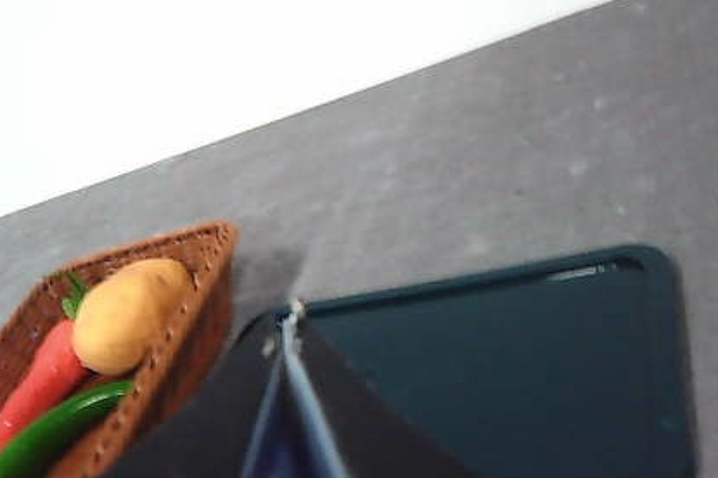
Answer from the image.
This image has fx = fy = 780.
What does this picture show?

A gripper reaches over a grey surface that holds a dark tray and a brown basket containing a potato, a carrot and a long green vegetable.

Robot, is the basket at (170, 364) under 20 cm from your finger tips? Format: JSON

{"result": false}

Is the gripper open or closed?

Closed, or nearly so

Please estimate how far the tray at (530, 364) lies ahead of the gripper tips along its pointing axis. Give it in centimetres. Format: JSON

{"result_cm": 22.0}

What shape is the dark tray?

Rectangular with rounded corners

